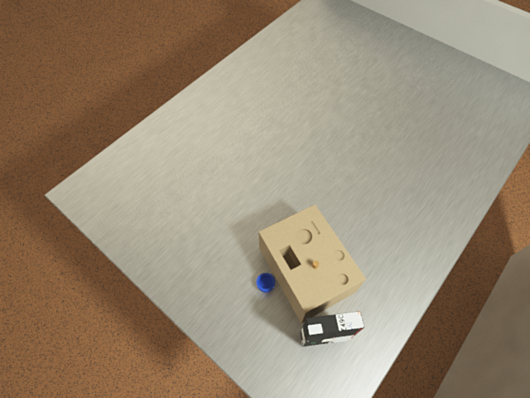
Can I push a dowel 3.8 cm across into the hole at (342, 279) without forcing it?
no

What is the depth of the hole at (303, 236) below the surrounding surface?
0.6 cm

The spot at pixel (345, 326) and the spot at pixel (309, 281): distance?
9.4 cm

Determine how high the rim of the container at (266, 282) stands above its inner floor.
1.0 cm

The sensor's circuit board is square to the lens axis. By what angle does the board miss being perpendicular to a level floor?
60°

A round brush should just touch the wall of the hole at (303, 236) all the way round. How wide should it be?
2.9 cm

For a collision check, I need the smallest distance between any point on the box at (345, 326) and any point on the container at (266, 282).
8.5 cm

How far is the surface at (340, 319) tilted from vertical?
90°

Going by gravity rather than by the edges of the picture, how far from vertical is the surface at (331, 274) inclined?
90°

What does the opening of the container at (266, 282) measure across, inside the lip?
2.6 cm

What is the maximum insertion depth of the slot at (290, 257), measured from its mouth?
3.9 cm

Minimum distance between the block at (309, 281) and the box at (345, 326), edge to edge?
1.4 cm

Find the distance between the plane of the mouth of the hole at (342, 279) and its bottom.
0.5 cm

